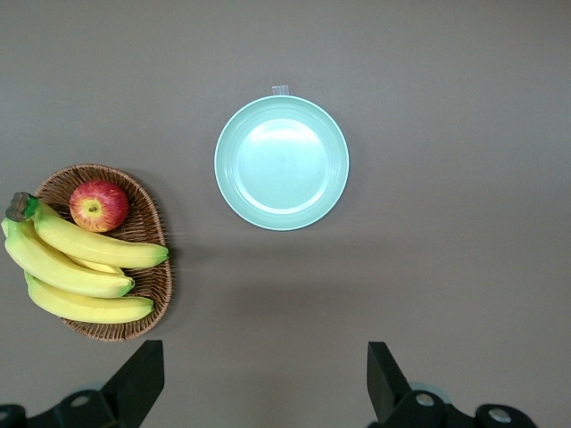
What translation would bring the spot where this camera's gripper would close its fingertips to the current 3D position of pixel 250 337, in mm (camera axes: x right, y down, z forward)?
(-53, 136, 407)

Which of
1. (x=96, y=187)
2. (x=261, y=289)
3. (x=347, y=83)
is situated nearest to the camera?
(x=96, y=187)

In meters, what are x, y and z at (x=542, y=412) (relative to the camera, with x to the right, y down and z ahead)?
(0.430, 0.329, 0.581)

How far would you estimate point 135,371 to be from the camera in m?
0.12

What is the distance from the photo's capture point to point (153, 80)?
51.7 cm

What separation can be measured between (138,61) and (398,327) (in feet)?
1.91

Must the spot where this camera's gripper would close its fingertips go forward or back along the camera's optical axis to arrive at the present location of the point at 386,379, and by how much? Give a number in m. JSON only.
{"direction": "back", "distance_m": 0.046}

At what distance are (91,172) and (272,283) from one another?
0.32 metres

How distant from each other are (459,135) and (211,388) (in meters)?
0.57

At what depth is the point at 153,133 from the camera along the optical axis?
52.8cm

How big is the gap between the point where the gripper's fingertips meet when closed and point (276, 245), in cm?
38.6

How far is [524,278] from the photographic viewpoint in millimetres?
551

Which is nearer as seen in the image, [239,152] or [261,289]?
[239,152]

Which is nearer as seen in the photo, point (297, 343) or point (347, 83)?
point (347, 83)

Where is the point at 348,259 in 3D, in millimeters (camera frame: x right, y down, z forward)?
(96, 65, 550)

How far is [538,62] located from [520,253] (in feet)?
0.94

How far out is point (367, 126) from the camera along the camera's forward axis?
1.711 feet

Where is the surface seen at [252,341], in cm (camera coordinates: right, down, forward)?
(-6.0, 20.5, 57.3)

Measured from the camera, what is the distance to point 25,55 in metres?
0.52

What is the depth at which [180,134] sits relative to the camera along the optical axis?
0.53m

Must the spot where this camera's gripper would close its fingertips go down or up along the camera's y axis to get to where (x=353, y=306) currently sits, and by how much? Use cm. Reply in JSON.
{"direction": "down", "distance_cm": 8.1}

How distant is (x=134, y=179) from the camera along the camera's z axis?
1.766 ft

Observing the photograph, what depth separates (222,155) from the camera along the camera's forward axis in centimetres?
51.0

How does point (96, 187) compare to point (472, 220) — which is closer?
point (96, 187)

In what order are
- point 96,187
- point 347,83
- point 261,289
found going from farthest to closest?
point 261,289, point 347,83, point 96,187

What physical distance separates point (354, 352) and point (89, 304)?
0.42m

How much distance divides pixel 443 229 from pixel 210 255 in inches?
14.65
